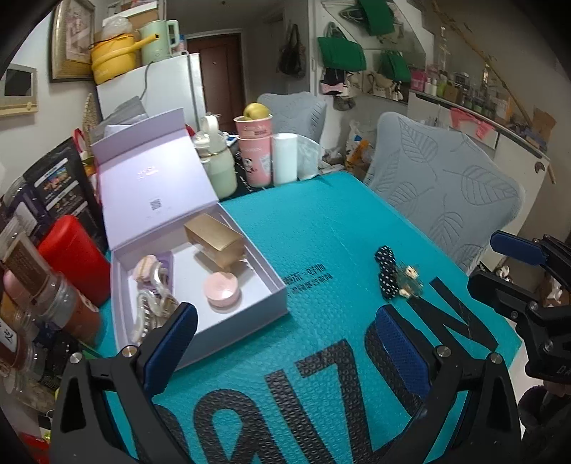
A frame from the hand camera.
am i right that the point at (360, 123) is further from camera than the point at (287, 179)
(A) Yes
(B) No
A
Is the point at (289, 234) more remote from the camera than the point at (302, 428)?
(A) Yes
(B) No
A
Is it the case that the point at (285, 92) is closer to the camera than the point at (378, 164)?
(A) No
(B) Yes
A
Where along the depth axis is the point at (249, 324), counting from the camera?
(A) 9.7 inches
(B) 5.4 inches
(C) 17.4 inches
A
Can you estimate how far the point at (302, 428) is from the point at (285, 92)?
(A) 110.4 inches
(B) 166.4 inches
A
